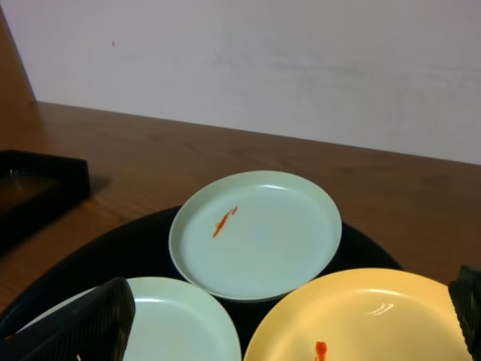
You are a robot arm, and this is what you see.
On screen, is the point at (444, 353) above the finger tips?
No.

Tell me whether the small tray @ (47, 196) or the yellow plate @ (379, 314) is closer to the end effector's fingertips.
The yellow plate.

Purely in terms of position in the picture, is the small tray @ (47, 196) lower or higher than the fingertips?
Higher.

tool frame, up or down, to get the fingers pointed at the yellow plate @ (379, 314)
Down.

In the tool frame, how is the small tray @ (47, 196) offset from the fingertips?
0.302 m to the left, 0.118 m down, 0.289 m forward.

